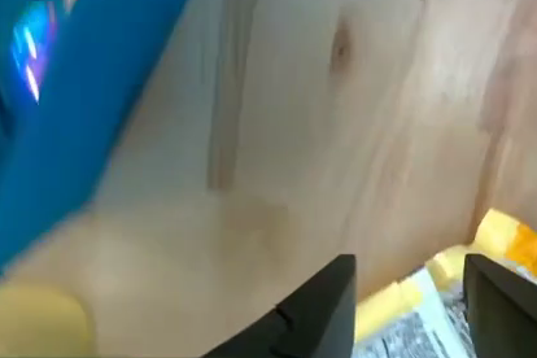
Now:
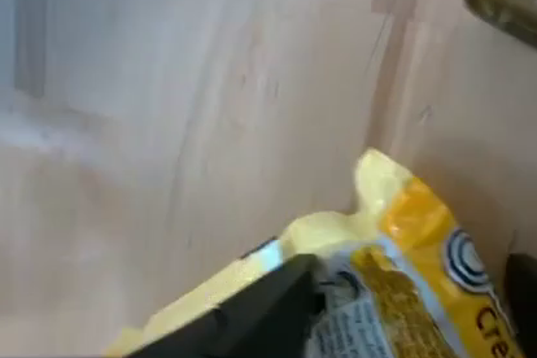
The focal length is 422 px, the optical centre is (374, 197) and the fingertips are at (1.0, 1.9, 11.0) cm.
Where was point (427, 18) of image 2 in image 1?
[511, 136]
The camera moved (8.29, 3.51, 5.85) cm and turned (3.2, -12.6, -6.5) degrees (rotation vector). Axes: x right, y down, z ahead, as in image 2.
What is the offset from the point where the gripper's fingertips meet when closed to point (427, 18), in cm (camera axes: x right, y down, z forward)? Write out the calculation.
Same point in image 1: (511, 136)
Lens distortion: small
Corrected for the turn = (511, 136) rotated by (-3.2, 12.6, 6.5) degrees = (628, 178)
Parallax in x = 628 − 427 = 201 px
Pixels from centre = 628 − 374 = 254 px
Depth = (focal length × move right − pixels from centre × move ahead) / parallax = (422 × 8.29 − 254 × 5.85) / 201 = (3498.38 − 1485.9) / 201 = 2012.48 / 201 = 10.0 cm
Right of the camera = (x − centre x) × depth / focal length = (427 − 374) × 10.0 / 422 = 1.3 cm
Down from the camera = (y − centre y) × depth / focal length = (18 − 197) × 10.0 / 422 = -4.2 cm
Offset = (right, down, depth) − fingertips = (1.3, -4.2, 10.0) − (1.0, 1.9, 11.0) = (0.3, -6.1, -1.0) cm
Is that point where the fingertips would close? no
